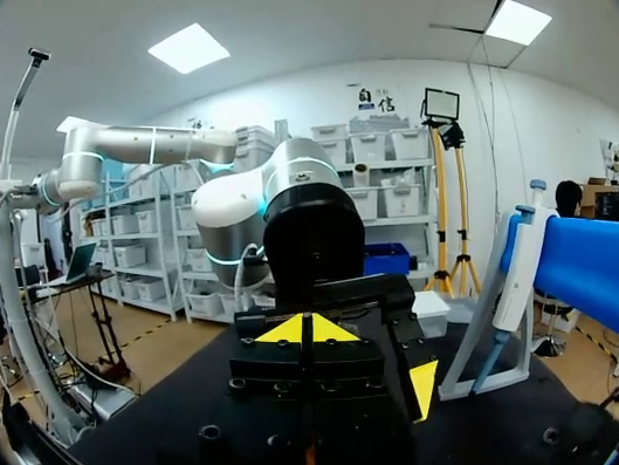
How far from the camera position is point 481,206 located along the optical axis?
1986mm

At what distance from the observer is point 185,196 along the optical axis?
2.575 m

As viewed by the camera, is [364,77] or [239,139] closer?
[239,139]

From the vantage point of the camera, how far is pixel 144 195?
2279 mm

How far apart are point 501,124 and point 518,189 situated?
70.9 cm

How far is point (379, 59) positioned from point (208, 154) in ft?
7.987

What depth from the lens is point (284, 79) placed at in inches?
92.13

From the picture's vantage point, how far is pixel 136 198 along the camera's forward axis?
2285mm

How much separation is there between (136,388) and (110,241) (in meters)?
2.251

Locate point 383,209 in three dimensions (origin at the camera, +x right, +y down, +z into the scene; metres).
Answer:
(0.559, -0.176, 1.812)

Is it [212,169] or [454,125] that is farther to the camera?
[454,125]

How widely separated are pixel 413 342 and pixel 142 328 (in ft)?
9.095

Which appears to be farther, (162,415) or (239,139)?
(239,139)

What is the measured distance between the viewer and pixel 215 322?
7.466ft

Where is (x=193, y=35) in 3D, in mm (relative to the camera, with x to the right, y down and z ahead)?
(-970, -1634, 1397)

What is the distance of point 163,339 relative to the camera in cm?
185.4

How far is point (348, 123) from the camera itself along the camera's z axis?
2230mm

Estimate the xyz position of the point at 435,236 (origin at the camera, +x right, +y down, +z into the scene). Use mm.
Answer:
(1164, 37, 2068)

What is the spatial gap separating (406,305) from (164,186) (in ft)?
8.956

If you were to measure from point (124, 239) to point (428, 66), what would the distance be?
4454 mm

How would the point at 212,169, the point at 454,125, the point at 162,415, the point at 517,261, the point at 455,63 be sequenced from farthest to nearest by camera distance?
the point at 455,63
the point at 454,125
the point at 212,169
the point at 162,415
the point at 517,261

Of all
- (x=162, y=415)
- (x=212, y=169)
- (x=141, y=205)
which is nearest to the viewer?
(x=162, y=415)

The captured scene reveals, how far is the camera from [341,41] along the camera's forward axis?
1.806m
